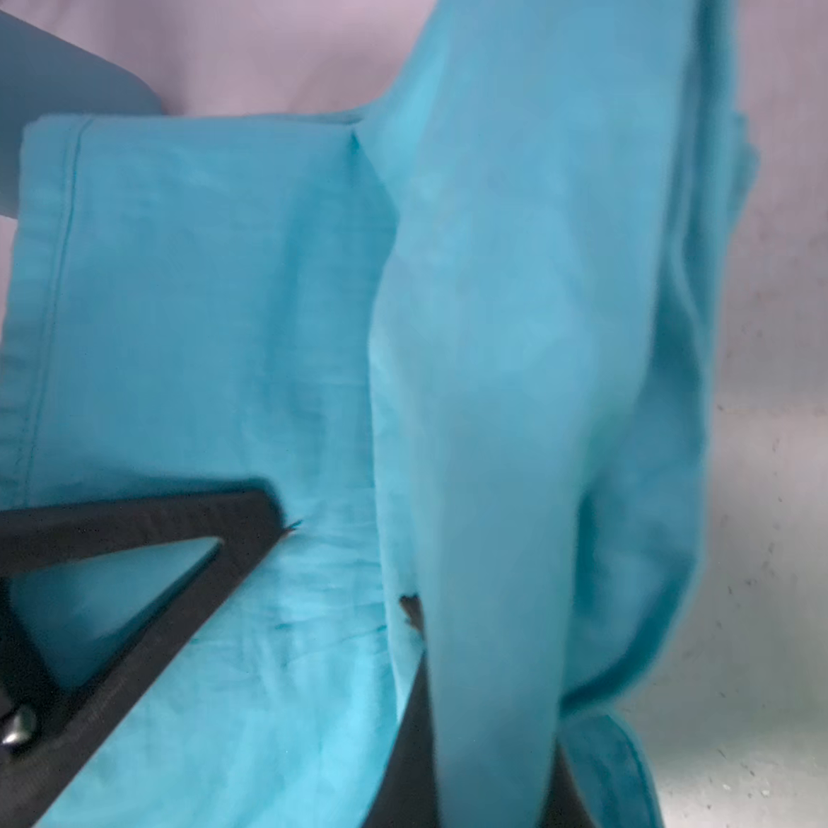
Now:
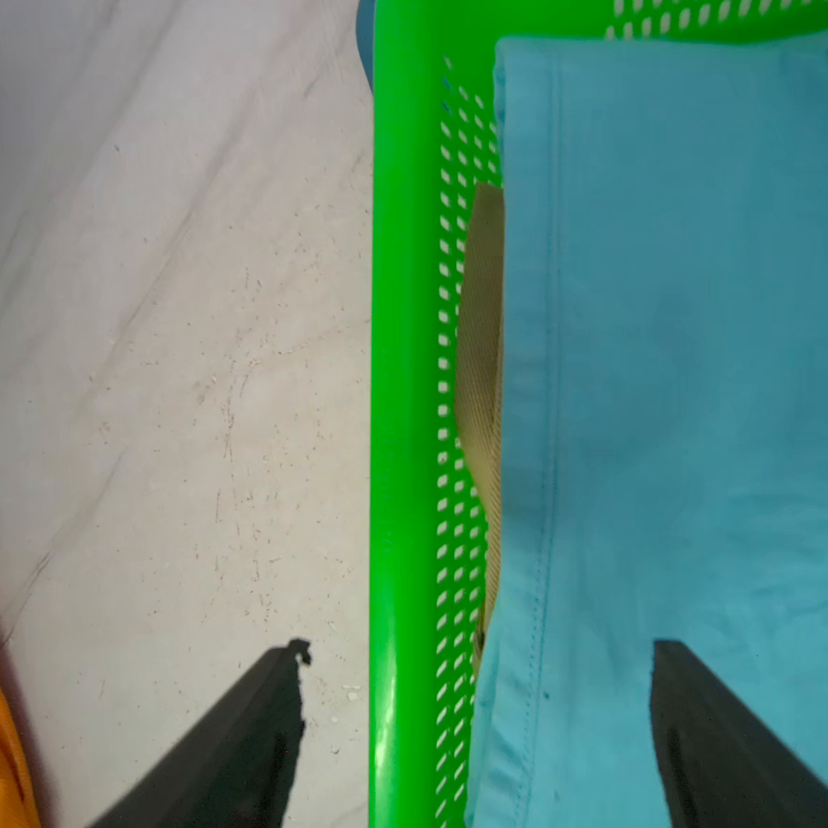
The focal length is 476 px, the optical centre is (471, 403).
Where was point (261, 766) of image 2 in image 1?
on the gripper
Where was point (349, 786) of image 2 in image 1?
out of view
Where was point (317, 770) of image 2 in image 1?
out of view
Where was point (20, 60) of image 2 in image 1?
out of view
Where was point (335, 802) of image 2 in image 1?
out of view
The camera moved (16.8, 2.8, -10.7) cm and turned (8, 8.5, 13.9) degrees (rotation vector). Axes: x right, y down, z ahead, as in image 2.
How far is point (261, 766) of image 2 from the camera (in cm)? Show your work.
Match in image 1: it moves with the camera, so can't triangulate
Depth by eye ≈ 8.2 cm
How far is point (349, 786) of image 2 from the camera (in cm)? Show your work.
Match in image 1: out of view, so can't triangulate
Depth by eye ≈ 26.5 cm
